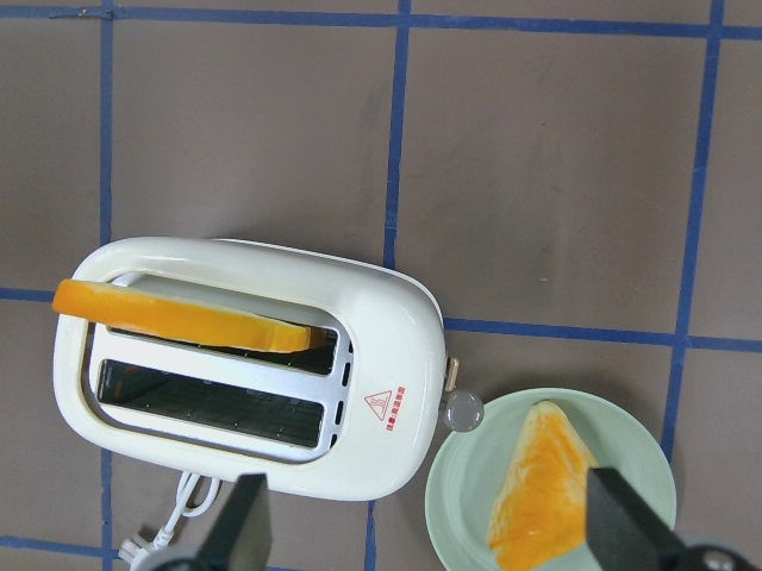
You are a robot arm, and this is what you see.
Q: The toaster at (335,419), left or right of the fingertips, and how much? Tell me briefly.
A: Roughly 4.0 cm to the left for the toaster at (335,419).
Q: How far does the hand have to reach forward to get level with the toaster at (335,419)? Tell me briefly.
A: About 14.4 cm, forward only.
